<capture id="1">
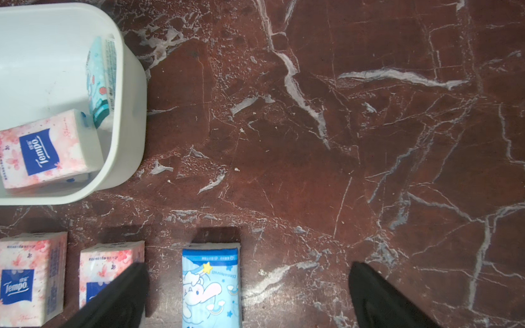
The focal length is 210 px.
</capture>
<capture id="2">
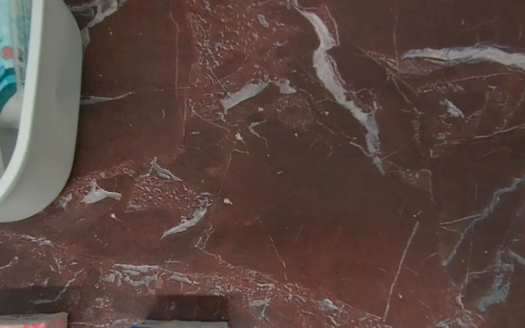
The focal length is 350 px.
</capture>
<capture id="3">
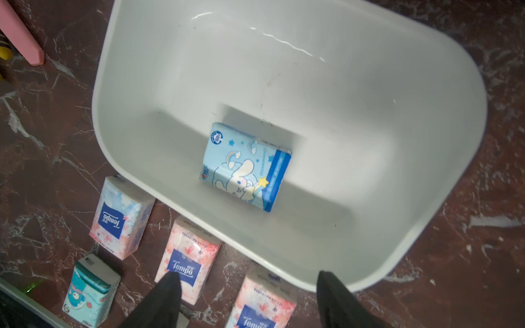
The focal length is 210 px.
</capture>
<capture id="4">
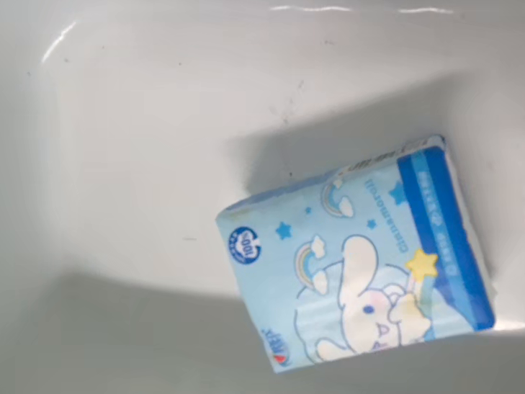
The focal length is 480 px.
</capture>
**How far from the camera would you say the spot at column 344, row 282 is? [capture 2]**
about 21.5cm

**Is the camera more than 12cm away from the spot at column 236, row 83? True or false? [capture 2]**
true

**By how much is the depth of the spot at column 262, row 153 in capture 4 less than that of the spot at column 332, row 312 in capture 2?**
3.9cm

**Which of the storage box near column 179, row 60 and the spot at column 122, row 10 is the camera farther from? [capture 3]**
the storage box near column 179, row 60

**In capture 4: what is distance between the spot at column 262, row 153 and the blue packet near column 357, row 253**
about 5.3cm

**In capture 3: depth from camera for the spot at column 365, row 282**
about 14.1cm

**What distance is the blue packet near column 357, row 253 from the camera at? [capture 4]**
about 13.8cm

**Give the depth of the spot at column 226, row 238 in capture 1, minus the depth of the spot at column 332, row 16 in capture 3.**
9.4cm

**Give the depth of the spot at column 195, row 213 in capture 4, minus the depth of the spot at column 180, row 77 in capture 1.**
-4.4cm

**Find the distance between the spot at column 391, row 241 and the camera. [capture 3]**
about 14.3cm

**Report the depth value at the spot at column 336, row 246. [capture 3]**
about 17.2cm

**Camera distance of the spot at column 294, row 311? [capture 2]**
about 21.2cm

